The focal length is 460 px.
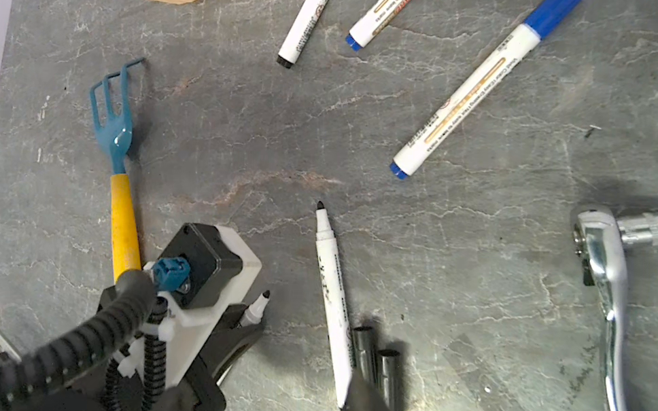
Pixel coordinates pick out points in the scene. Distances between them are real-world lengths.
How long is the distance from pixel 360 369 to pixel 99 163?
341 millimetres

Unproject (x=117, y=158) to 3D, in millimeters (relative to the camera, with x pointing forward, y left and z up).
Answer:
(419, 206, 43)

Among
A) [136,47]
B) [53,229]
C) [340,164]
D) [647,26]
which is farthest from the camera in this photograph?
[53,229]

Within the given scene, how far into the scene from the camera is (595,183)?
246 millimetres

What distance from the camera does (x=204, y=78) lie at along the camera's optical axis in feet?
1.260

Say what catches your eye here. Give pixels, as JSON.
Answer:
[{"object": "ribbed black conduit", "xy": [32, 365]}]

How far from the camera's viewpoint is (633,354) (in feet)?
0.791

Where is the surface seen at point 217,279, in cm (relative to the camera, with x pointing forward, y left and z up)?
(22.5, 5.6, -3.3)

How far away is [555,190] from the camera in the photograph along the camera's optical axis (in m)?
0.255

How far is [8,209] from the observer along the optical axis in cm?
57.4

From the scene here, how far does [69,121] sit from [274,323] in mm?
350

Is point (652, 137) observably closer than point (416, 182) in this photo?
Yes

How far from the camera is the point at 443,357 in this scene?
285 mm

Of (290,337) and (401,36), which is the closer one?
(401,36)

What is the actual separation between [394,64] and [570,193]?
121 mm

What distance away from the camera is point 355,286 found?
12.28 inches

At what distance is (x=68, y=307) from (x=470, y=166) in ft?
1.457

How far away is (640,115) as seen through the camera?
0.777ft
